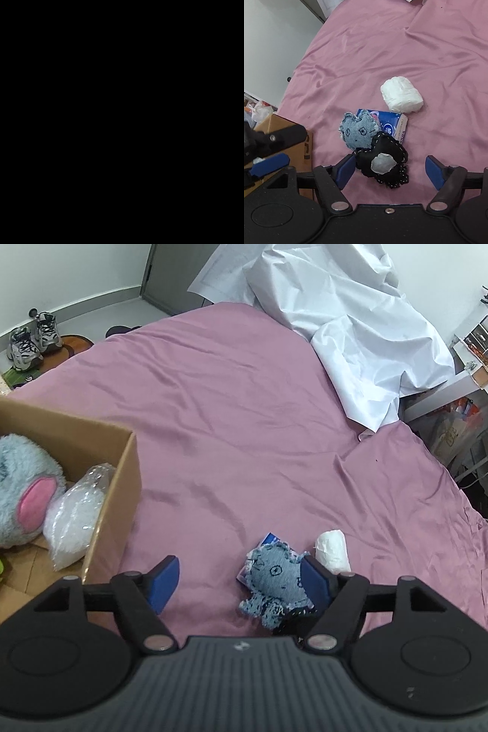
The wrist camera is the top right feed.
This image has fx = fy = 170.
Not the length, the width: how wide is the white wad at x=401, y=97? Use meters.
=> 0.040
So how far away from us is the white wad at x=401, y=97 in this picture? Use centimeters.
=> 18.9
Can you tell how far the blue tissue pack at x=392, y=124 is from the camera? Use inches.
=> 7.7
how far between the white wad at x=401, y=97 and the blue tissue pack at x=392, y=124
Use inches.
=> 1.3
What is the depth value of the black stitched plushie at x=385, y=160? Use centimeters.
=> 16.8
